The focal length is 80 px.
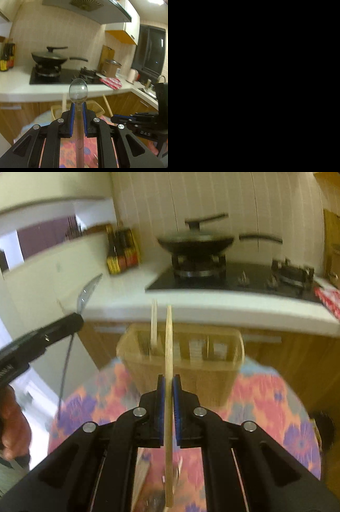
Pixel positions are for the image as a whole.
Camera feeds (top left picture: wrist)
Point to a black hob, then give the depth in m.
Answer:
(58,77), 0.573 m

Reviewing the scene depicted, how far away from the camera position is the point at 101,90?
567 mm

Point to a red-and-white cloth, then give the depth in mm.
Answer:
(111, 83), 738 mm

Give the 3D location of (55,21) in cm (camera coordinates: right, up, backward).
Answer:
(-30.2, 71.8, -64.4)

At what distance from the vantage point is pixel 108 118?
1.497 ft

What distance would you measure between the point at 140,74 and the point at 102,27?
1164 millimetres

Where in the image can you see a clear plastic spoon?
[78, 91]

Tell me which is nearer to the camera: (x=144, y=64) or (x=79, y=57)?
(x=79, y=57)

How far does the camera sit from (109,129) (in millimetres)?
68

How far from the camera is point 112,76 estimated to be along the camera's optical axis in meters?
1.03

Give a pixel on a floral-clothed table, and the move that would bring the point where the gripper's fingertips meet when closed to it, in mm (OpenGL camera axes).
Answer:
(69, 146), offset (-47, -207, -107)

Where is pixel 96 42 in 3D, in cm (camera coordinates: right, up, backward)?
(19.0, 61.6, -103.9)

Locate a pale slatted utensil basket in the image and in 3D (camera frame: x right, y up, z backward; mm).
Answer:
(94, 107), at (47, -100, -327)

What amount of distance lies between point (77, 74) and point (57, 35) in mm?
517

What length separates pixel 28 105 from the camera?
1.092 feet

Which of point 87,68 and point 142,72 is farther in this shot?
point 142,72

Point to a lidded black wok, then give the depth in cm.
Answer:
[49,58], 46.7 cm

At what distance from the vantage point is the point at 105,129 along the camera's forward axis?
65 millimetres

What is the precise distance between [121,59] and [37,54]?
141.6 cm

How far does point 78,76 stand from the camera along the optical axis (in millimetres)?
704

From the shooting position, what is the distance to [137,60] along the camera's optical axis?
139.1 centimetres

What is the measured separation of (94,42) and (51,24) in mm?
640

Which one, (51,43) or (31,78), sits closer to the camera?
(31,78)
